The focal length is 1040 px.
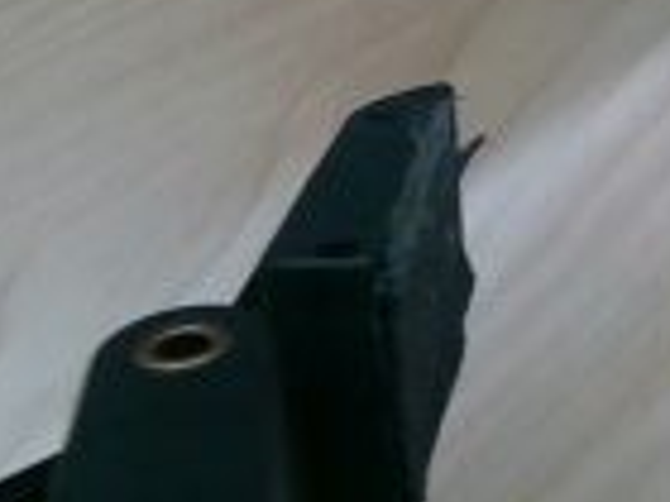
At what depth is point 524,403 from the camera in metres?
0.163

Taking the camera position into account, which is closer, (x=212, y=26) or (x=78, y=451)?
(x=78, y=451)

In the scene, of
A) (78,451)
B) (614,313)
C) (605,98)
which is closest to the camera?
(78,451)

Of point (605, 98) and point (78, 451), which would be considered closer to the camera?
point (78, 451)

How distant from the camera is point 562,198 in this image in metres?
0.179

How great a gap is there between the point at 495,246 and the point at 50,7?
0.098 metres

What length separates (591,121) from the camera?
0.611 ft

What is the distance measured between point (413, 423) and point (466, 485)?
0.251 ft

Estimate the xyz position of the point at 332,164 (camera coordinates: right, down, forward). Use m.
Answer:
(0.000, -0.008, 0.096)

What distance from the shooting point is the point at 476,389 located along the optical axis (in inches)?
6.49

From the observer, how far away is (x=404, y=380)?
84 millimetres

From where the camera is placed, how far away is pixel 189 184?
18.9 centimetres

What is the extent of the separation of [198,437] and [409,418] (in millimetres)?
20

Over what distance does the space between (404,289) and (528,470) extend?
0.085m

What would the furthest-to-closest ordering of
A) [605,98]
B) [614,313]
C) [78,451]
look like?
1. [605,98]
2. [614,313]
3. [78,451]

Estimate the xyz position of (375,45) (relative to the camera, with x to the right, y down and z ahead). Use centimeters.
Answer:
(0.8, -3.9, 20.0)

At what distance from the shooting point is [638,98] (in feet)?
0.616

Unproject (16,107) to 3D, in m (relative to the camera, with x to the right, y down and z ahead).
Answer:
(-0.054, -0.026, 0.201)

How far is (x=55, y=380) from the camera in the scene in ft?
0.575

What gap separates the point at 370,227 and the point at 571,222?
0.331 feet

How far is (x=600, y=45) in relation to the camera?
0.637 ft

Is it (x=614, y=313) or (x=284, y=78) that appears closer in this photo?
(x=614, y=313)
